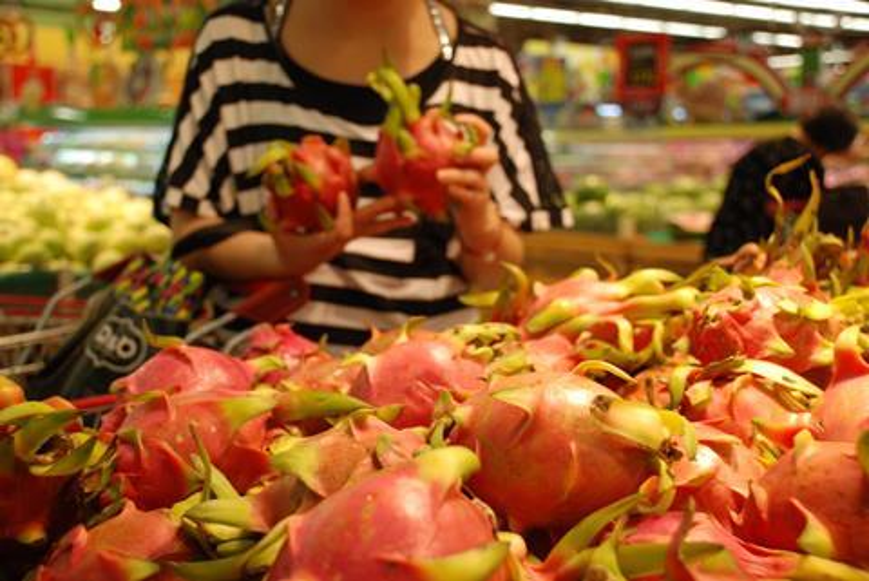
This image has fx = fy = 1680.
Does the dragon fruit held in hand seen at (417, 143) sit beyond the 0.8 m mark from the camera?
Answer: yep
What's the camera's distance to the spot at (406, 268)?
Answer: 1.59 m.
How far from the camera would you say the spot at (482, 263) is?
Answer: 1.57 m.
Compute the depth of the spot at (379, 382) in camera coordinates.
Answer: I'd say 0.98 m.
